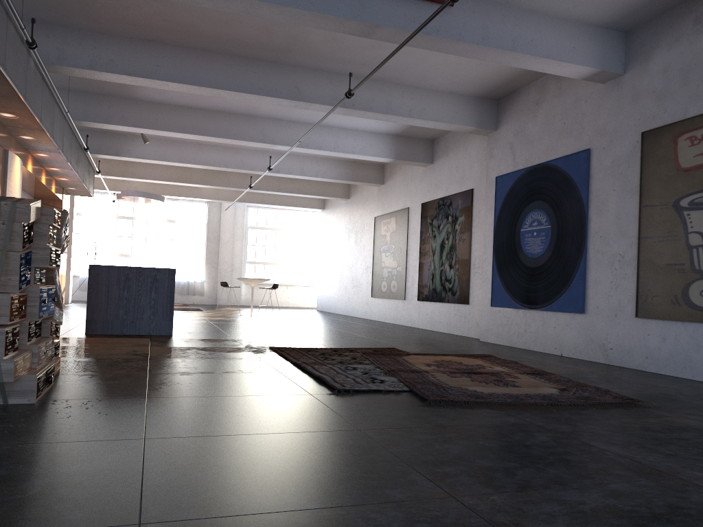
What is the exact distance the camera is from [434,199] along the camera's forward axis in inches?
495

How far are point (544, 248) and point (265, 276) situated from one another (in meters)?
16.1

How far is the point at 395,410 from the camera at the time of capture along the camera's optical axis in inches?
154

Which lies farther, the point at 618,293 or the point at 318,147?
the point at 318,147

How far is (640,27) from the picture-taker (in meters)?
7.05

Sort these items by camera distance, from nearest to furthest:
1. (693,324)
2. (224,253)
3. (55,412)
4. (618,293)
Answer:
(55,412) → (693,324) → (618,293) → (224,253)

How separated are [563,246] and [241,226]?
1637 centimetres

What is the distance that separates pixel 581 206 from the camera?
785 cm

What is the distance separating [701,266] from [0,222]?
6036mm

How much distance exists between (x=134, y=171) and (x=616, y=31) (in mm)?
12880

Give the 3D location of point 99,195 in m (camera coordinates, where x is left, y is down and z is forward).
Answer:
(9.59, -2.81, 20.96)

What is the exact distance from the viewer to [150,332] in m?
8.64

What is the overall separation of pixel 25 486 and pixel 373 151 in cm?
1067

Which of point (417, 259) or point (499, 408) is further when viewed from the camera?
point (417, 259)

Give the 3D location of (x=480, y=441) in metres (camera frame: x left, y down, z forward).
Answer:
(-0.54, 0.86, 3.17)

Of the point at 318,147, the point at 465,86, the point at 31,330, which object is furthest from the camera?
the point at 318,147

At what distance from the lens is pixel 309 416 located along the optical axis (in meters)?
3.63

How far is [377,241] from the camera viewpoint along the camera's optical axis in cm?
1567

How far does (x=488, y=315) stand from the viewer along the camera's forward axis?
9924 mm

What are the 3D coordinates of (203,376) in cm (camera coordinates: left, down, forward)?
(143, 82, 501)

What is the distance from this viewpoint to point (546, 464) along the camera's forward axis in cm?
280

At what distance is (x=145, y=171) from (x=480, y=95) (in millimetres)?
10180

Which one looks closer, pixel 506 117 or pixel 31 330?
pixel 31 330
